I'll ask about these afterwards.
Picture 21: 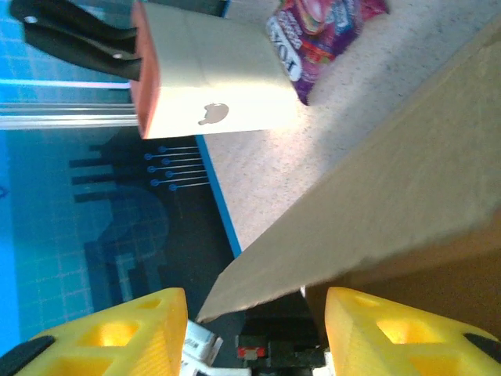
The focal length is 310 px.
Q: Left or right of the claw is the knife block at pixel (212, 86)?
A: left
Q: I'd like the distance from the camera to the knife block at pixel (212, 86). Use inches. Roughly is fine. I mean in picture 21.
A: around 14 in
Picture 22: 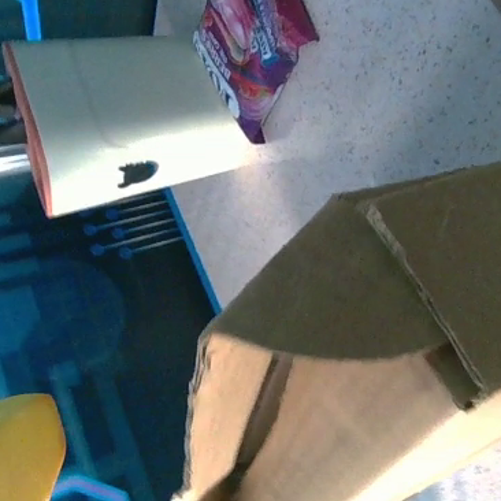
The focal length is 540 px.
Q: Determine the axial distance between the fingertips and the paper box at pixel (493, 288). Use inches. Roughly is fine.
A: around 1 in
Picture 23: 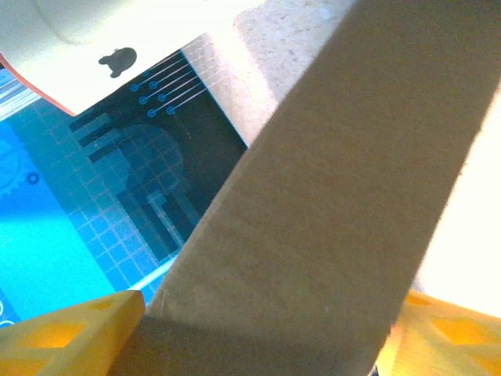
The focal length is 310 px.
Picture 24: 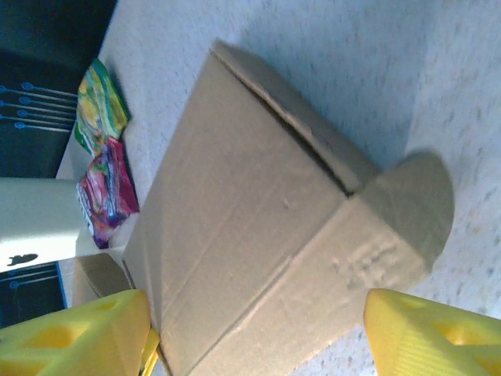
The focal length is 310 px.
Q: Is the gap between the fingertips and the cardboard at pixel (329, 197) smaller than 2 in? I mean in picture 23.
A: yep
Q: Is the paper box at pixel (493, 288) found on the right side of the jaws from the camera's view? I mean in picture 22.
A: yep
